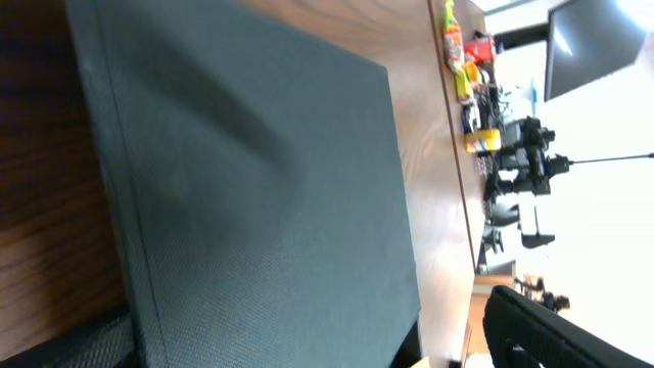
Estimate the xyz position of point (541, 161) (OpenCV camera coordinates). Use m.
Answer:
(0.844, -0.094, 1.314)

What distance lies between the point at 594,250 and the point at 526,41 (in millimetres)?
2084

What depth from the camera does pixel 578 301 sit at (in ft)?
8.709

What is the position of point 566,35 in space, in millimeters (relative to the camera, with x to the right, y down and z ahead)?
(988, -622, 1368)

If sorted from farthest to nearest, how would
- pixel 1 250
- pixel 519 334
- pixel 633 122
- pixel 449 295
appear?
pixel 633 122
pixel 449 295
pixel 1 250
pixel 519 334

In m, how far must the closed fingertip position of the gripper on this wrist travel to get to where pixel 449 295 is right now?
0.651

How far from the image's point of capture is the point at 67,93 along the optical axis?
136mm

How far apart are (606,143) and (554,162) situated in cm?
184.2

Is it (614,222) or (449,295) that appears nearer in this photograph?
(449,295)

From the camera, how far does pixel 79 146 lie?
13.8 centimetres

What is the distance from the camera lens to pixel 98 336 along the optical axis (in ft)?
0.216

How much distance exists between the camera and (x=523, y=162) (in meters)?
1.395

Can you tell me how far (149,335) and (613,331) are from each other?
11.611ft

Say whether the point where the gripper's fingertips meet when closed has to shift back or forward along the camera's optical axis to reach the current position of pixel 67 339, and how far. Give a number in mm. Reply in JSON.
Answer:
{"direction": "back", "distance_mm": 32}

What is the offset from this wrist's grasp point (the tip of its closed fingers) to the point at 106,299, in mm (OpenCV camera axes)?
(-96, 16, 47)

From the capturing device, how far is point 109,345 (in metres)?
0.069

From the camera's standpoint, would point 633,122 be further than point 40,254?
Yes

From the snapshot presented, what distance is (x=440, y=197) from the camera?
2.224 feet

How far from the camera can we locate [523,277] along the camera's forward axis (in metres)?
2.323

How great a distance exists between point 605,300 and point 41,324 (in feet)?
11.363

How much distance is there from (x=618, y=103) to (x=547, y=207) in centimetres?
187.3

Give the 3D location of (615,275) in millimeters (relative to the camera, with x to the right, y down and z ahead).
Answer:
(2227, 709, 2555)

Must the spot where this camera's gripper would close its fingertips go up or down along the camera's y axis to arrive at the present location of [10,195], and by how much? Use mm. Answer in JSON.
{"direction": "up", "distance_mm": 30}

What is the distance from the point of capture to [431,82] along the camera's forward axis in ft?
2.271

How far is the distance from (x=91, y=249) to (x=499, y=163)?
1.587 m

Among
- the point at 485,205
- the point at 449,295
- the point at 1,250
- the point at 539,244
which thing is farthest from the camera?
the point at 539,244

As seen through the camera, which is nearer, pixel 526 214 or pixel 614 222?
pixel 526 214
